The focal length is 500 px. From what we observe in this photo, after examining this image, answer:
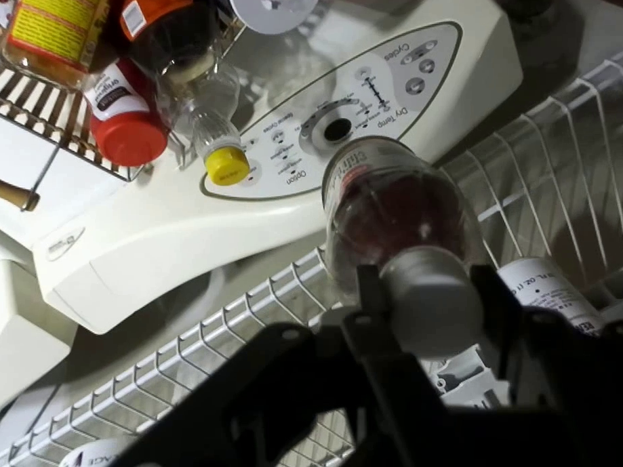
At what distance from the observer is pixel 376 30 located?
23.37 inches

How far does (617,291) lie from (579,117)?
0.222 meters

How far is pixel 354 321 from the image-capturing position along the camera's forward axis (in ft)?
0.411

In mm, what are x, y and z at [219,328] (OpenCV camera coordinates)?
(-77, 81, 426)

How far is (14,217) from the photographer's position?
649 mm

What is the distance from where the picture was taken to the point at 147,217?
62.3cm

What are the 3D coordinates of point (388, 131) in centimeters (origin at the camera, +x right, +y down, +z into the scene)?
(8.6, -11.2, 54.7)

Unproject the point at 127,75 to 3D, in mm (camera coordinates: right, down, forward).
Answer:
(-175, -150, 485)

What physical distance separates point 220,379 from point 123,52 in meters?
0.470

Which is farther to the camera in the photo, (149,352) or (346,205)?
(149,352)

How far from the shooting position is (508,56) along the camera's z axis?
0.564 meters

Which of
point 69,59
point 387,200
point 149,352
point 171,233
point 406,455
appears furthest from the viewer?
point 149,352

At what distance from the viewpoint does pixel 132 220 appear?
24.73 inches

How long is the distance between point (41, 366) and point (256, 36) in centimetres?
51.1

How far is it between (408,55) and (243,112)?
21.0 centimetres

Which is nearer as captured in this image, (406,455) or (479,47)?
(406,455)

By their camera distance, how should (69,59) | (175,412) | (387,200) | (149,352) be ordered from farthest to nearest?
1. (149,352)
2. (69,59)
3. (387,200)
4. (175,412)

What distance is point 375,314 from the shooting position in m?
0.129

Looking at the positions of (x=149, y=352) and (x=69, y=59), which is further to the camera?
(x=149, y=352)

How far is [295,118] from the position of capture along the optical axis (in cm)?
59.2

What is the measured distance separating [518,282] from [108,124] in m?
0.396

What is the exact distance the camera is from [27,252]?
0.684 m

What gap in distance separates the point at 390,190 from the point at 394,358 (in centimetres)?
9.5
